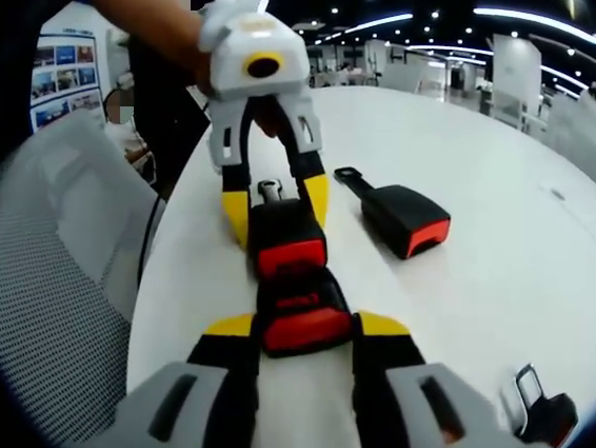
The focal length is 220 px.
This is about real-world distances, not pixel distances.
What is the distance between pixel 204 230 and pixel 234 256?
0.056 m

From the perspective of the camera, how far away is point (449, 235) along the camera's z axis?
0.169m

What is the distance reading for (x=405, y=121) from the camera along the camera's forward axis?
19.17 inches

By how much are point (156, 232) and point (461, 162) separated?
0.455 m

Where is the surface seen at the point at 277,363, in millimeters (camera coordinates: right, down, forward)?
(-12, 79, 108)

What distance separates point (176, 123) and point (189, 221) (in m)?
0.792

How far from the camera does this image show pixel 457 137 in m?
0.391

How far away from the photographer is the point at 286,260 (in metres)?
0.139

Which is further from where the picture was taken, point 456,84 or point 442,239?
point 456,84

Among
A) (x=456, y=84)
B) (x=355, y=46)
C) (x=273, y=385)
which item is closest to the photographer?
(x=273, y=385)

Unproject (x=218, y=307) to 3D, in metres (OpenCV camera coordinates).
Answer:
(-0.055, 0.058, 0.141)

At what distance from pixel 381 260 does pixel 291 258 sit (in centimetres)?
7.1

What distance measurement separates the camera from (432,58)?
377.4cm

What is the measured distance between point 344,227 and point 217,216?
0.133 metres

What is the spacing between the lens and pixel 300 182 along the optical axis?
0.589 feet

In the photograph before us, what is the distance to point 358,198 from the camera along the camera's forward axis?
227 millimetres

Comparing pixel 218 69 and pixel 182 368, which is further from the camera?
pixel 218 69

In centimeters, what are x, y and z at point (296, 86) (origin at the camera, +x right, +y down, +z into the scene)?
(-0.1, -11.2, 15.7)

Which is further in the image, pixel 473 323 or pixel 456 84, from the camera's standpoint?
pixel 456 84

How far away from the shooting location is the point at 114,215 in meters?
0.182

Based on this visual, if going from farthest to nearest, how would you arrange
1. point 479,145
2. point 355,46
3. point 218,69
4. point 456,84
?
point 355,46 > point 456,84 > point 479,145 > point 218,69

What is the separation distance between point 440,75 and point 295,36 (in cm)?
646.3

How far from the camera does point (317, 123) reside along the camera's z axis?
0.575ft
